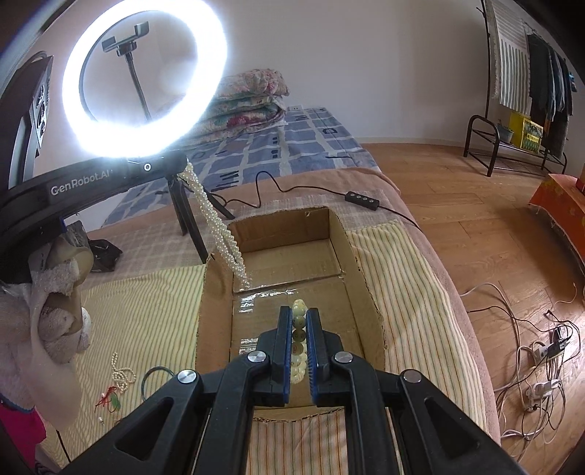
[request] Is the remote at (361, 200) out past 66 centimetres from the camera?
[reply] No
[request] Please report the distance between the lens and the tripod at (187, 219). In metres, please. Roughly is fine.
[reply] Close to 0.34 metres.
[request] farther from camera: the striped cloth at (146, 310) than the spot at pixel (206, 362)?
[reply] Yes
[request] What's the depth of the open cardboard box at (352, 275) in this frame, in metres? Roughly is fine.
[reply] It's 0.26 metres away.
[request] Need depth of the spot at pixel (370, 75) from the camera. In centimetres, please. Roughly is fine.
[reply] Maybe 110 centimetres.
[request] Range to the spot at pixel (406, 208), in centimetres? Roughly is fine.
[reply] Approximately 42 centimetres.
